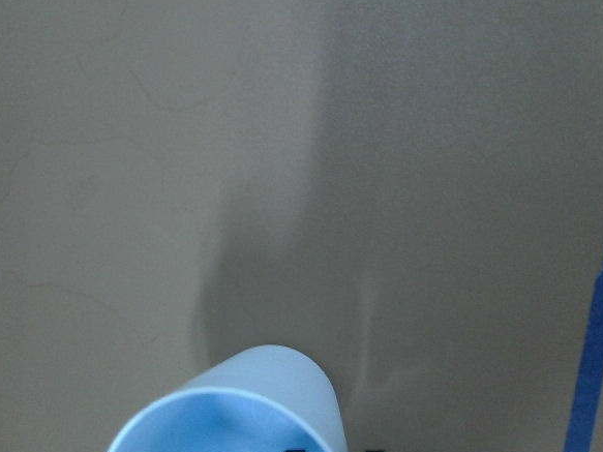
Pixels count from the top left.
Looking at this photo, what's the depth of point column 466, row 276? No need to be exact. 21cm
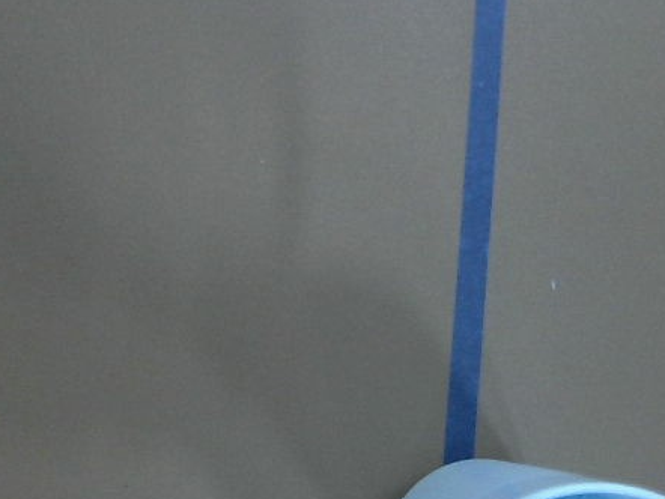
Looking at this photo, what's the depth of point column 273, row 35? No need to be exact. 21cm
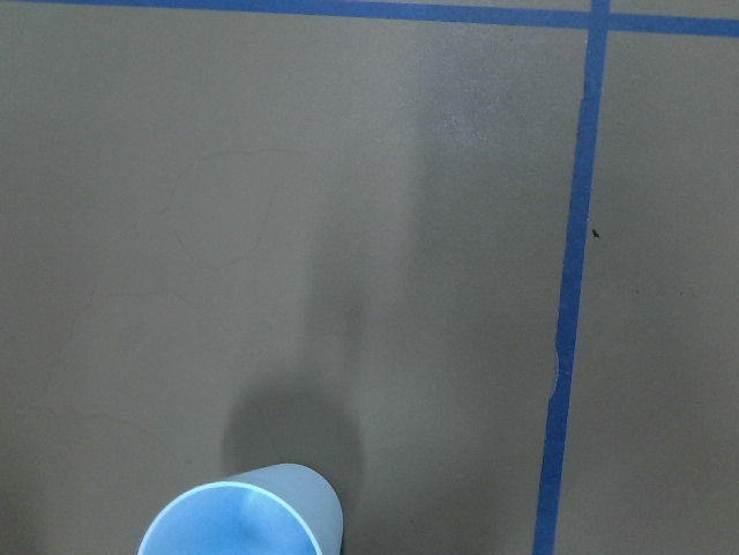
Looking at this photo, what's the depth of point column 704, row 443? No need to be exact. 26cm
